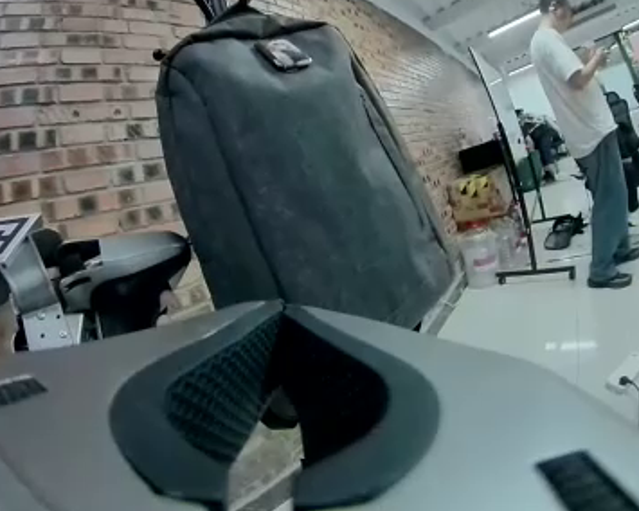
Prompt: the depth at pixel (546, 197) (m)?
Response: 3.029 m

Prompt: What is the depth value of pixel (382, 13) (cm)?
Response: 163.4 cm

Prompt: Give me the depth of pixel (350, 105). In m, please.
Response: 0.240 m

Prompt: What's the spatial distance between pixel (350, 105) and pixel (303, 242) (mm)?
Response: 145 mm

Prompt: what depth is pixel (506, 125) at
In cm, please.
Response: 158.3 cm

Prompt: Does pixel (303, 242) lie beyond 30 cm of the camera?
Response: no

